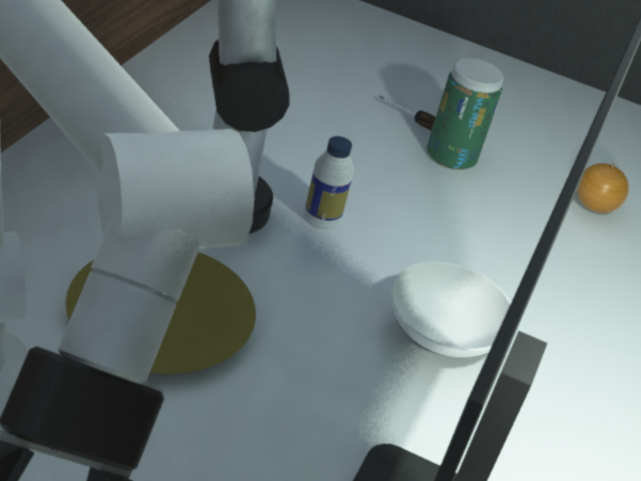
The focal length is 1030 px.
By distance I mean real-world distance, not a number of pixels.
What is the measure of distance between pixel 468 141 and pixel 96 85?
2.747ft

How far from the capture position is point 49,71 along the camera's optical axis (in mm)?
729

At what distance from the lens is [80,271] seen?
1.164 m

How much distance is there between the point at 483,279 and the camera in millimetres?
1249

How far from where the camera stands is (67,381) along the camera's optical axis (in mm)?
654

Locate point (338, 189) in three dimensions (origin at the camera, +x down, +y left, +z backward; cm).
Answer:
(-6.5, -2.3, -129.5)

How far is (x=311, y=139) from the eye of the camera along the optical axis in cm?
149.5

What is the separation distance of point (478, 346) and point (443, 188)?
327mm

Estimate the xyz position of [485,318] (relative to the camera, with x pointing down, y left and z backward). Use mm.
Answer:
(94, -200, -1236)

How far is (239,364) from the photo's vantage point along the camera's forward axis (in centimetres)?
112.0

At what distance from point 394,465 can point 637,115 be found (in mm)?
964

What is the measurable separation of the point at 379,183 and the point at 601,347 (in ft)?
1.260

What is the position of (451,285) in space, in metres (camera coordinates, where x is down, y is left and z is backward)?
(0.055, -0.162, -1.261)

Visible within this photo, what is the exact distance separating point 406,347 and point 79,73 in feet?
1.937

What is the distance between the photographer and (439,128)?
1.479 m

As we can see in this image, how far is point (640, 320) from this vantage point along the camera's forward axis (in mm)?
1313

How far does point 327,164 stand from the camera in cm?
128.2
